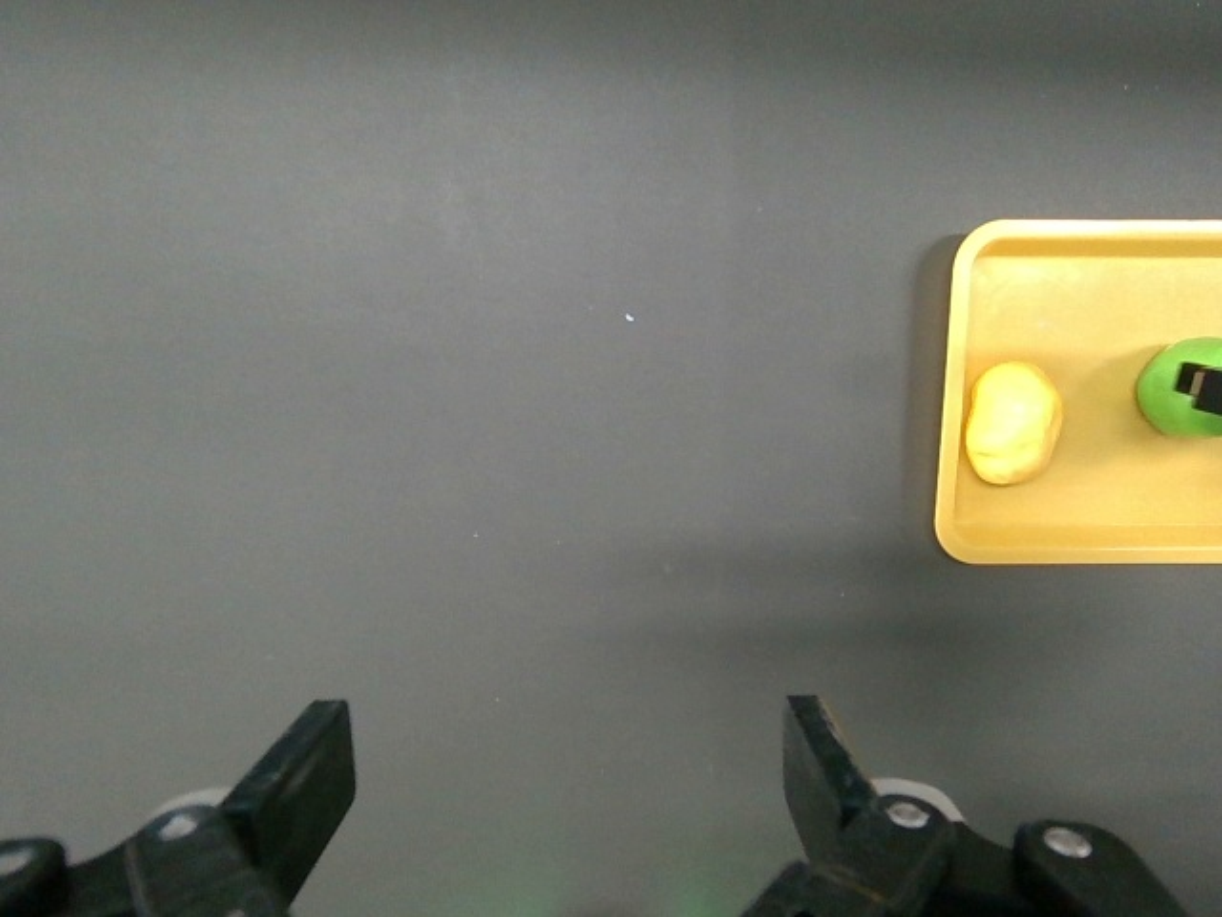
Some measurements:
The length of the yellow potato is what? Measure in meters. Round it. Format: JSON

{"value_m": 0.09}

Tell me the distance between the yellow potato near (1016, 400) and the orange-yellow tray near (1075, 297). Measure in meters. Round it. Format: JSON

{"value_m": 0.11}

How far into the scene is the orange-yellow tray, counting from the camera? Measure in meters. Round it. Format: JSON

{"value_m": 0.57}

